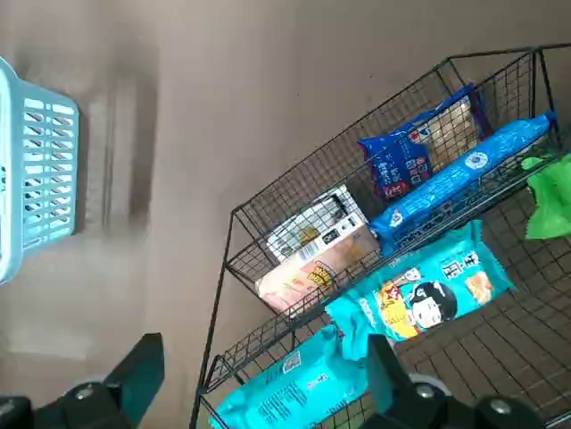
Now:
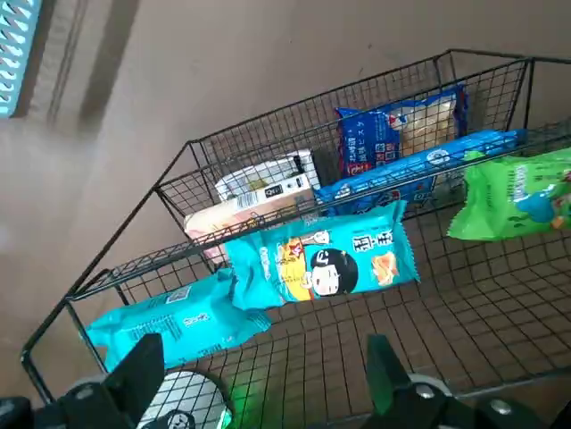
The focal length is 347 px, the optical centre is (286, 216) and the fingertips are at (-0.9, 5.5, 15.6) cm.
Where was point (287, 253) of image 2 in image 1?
[384, 298]
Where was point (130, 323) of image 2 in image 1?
[256, 400]
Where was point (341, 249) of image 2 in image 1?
[433, 281]
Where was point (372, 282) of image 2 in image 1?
[472, 303]
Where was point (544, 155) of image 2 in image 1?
out of view
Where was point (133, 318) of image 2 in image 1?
[257, 395]
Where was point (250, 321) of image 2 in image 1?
[362, 369]
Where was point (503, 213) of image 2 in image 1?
out of view
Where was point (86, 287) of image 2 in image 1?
[208, 378]
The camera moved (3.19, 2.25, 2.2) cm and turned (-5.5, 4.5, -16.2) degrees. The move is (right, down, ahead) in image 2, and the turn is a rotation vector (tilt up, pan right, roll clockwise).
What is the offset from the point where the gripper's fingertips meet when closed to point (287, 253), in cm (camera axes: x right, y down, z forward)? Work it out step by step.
In image 1: (384, 298)
Lens distortion: small
With the camera's turn undone = (384, 298) rotated by (5.5, -4.5, 16.2) degrees = (333, 282)
Disparity in x = 333 - 287 = 46 px
Pixels from centre = 333 - 286 = 47 px
Depth = (focal length × move right - pixels from centre × move ahead) / disparity = (347 × 3.19 - 47 × 2.2) / 46 = (1106.93 - 103.4) / 46 = 1003.53 / 46 = 21.8 cm
Right of the camera = (x - centre x) × depth / focal length = (287 - 286) × 21.8 / 347 = 0.1 cm
Down from the camera = (y - centre y) × depth / focal length = (253 - 216) × 21.8 / 347 = 2.3 cm
Offset = (right, down, depth) - fingertips = (0.1, 2.3, 21.8) - (-0.9, 5.5, 15.6) = (1.0, -3.2, 6.2) cm
Between the fingers? no
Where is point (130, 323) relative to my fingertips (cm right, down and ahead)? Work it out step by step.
In image 1: (256, 400)
Lens distortion: small
With the camera's turn undone = (256, 400) rotated by (5.5, -4.5, 16.2) degrees = (186, 343)
Disparity in x = 186 - 130 = 56 px
Pixels from centre = 186 - 286 = -100 px
Depth = (focal length × move right - pixels from centre × move ahead) / disparity = (347 × 3.19 - (-100) × 2.2) / 56 = (1106.93 - (-220)) / 56 = 1326.93 / 56 = 23.7 cm
Right of the camera = (x - centre x) × depth / focal length = (130 - 286) × 23.7 / 347 = -10.7 cm
Down from the camera = (y - centre y) × depth / focal length = (323 - 216) × 23.7 / 347 = 7.3 cm
Offset = (right, down, depth) - fingertips = (-10.7, 7.3, 23.7) - (-0.9, 5.5, 15.6) = (-9.8, 1.8, 8.1) cm
Between the fingers? no
